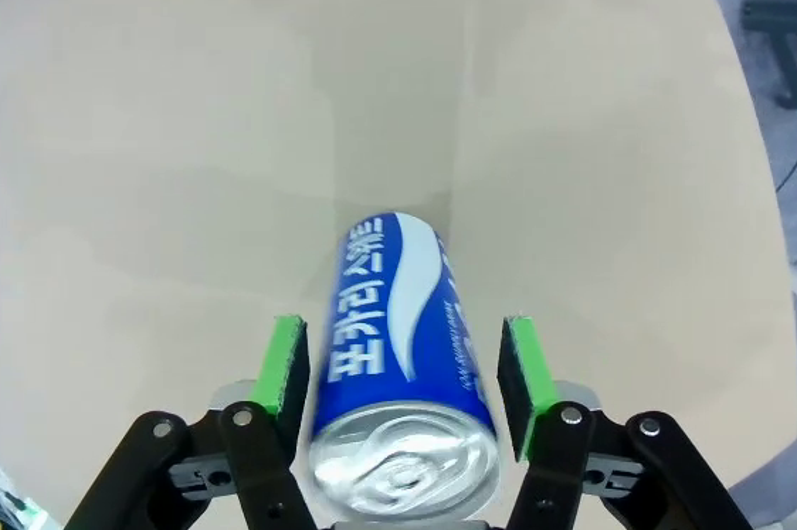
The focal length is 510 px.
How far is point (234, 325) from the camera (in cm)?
24.9
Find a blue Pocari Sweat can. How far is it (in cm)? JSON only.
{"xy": [404, 448], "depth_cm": 11.1}
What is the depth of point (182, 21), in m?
0.196
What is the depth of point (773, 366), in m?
0.284
